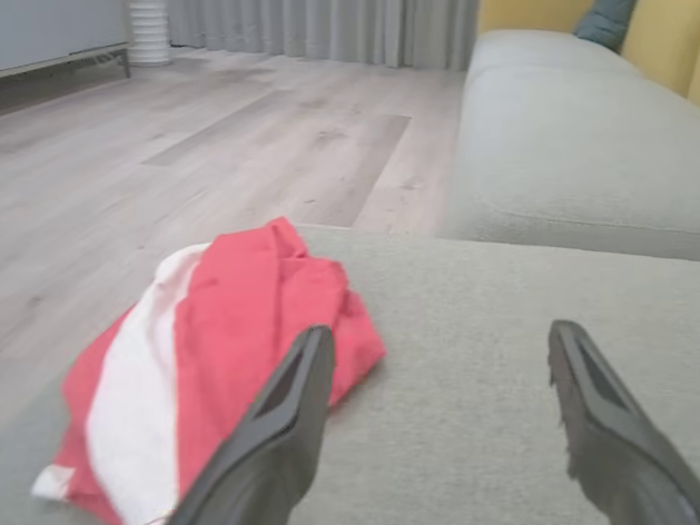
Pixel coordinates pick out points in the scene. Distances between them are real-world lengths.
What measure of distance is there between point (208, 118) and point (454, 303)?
2154 millimetres

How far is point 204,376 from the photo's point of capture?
27.7 cm

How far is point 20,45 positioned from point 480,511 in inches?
104.49

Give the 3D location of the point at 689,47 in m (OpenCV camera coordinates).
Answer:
(0.990, -0.639, 1.481)

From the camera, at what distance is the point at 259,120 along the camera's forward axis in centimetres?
234.7

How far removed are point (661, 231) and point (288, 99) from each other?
7.634 ft

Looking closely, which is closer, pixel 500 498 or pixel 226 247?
pixel 500 498

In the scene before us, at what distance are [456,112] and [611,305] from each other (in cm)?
237.6

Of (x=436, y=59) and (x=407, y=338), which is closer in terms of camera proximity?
(x=407, y=338)

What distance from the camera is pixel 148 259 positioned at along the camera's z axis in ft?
4.109

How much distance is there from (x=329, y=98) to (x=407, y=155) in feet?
3.082

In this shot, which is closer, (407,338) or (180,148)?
(407,338)

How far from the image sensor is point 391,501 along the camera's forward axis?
23.8 centimetres

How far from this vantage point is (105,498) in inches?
9.58

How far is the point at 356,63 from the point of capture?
3.715 meters

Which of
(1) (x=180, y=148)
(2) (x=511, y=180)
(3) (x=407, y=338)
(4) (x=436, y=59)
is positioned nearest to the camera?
(3) (x=407, y=338)

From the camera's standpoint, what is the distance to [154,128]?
7.208ft

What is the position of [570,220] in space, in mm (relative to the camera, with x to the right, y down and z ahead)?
(265, -51, 628)

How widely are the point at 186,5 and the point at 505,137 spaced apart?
144.73 inches

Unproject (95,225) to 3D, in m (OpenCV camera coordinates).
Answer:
(-0.602, -0.087, 1.414)

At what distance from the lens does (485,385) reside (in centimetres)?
29.9

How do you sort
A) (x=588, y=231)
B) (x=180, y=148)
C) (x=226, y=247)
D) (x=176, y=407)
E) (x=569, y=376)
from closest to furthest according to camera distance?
(x=569, y=376)
(x=176, y=407)
(x=226, y=247)
(x=588, y=231)
(x=180, y=148)

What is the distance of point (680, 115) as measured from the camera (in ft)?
3.332
